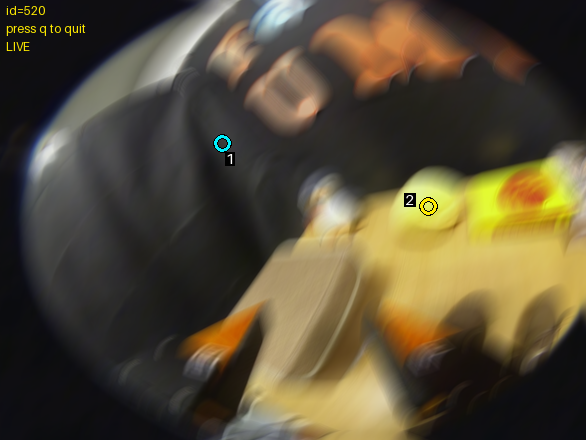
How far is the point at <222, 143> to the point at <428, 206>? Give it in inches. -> I get 38.0 in.
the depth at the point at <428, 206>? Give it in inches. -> 13.1 in or so.
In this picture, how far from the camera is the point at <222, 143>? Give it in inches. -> Its depth is about 36.4 in.
